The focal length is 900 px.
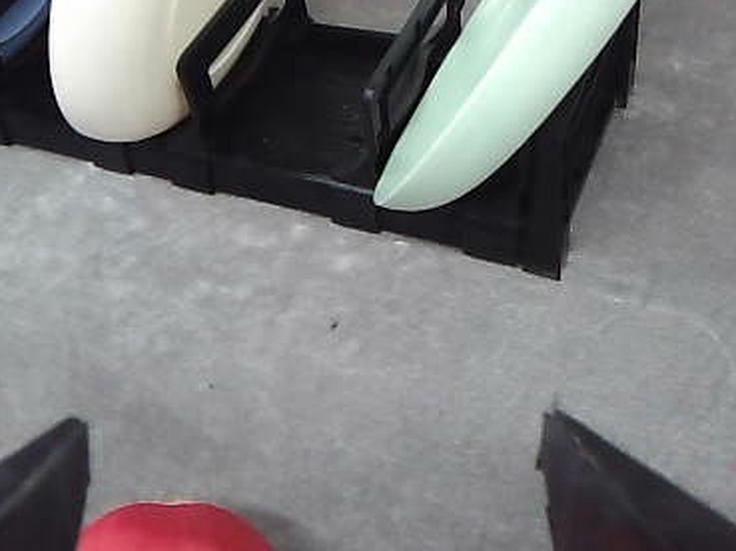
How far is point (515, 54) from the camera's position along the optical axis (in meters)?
0.258

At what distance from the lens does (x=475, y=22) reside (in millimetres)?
375

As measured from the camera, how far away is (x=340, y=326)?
37.1cm

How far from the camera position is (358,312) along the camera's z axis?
0.373m

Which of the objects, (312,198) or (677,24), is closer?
(312,198)

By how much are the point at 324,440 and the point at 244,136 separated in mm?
170

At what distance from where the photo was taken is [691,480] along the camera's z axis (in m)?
0.312

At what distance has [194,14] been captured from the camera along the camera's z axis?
0.363m

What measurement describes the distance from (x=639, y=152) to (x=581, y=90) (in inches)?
3.73

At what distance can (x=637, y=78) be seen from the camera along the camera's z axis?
1.422 feet

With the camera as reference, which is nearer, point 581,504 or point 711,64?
point 581,504

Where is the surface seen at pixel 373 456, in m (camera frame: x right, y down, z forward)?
(0.002, 0.066, 0.333)

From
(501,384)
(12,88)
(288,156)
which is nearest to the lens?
(501,384)

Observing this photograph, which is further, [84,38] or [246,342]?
[246,342]

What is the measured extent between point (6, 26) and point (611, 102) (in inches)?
11.99

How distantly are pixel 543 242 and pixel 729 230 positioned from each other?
0.078 metres

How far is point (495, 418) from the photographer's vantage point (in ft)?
1.101

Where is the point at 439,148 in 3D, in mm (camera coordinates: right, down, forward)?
(23, -40, 285)

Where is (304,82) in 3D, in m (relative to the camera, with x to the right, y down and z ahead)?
(-0.033, -0.099, 0.459)

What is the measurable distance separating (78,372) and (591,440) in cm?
29.6

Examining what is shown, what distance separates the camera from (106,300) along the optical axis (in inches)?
15.62

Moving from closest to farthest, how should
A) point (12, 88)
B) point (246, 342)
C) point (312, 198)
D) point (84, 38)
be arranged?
point (84, 38)
point (246, 342)
point (312, 198)
point (12, 88)
